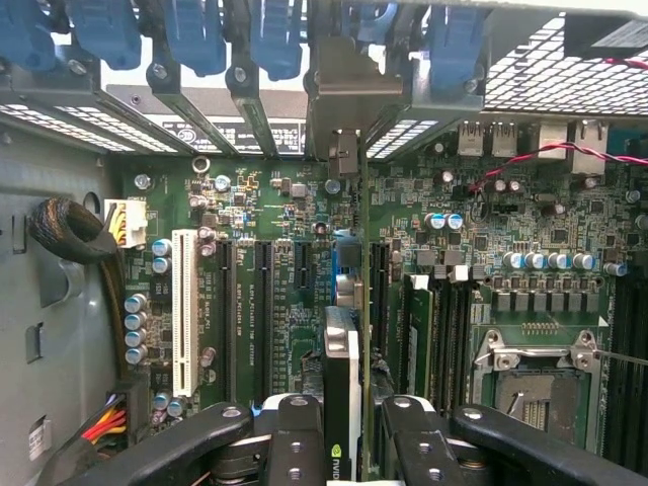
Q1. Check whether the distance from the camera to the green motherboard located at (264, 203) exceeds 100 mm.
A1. Yes.

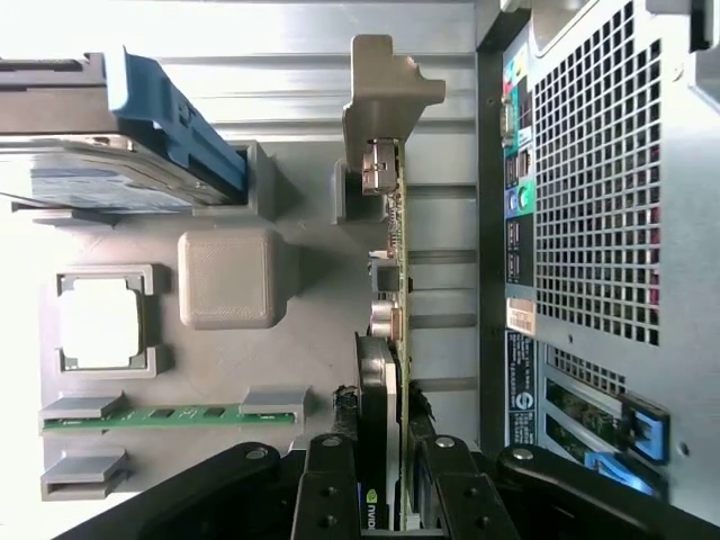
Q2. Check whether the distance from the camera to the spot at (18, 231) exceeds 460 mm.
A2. No.

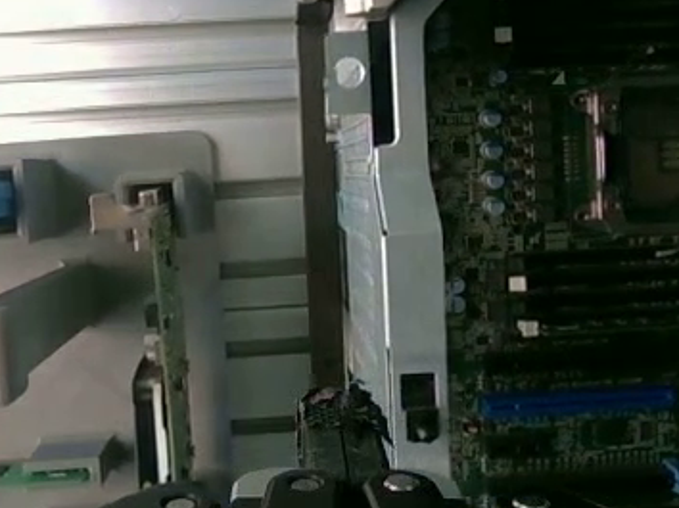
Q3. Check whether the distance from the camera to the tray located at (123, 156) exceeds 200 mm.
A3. Yes.

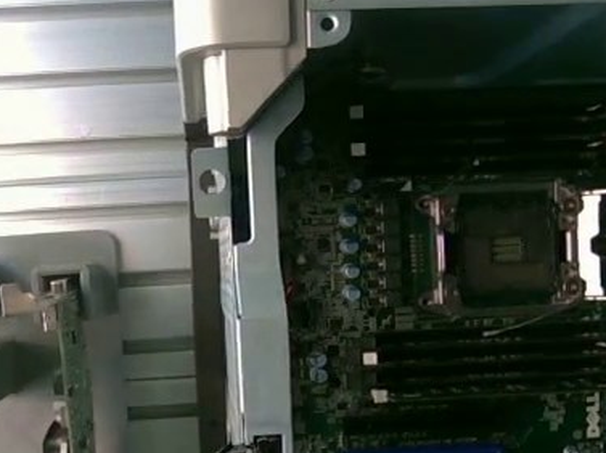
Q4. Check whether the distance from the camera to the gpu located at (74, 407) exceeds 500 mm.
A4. No.

